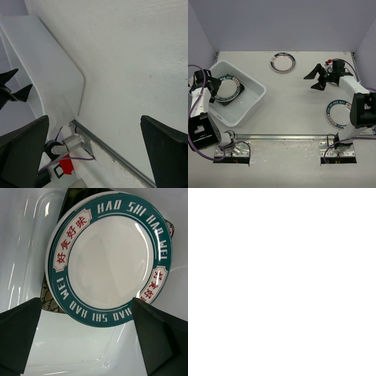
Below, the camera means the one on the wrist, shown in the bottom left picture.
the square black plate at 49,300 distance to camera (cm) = 22.7
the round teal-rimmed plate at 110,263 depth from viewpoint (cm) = 22.8
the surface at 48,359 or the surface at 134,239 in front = surface at 134,239
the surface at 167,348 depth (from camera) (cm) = 8.1
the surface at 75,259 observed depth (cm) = 20.7
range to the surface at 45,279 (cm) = 21.7
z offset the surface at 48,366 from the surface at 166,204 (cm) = 5.1
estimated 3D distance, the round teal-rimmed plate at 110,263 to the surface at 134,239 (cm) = 5.1
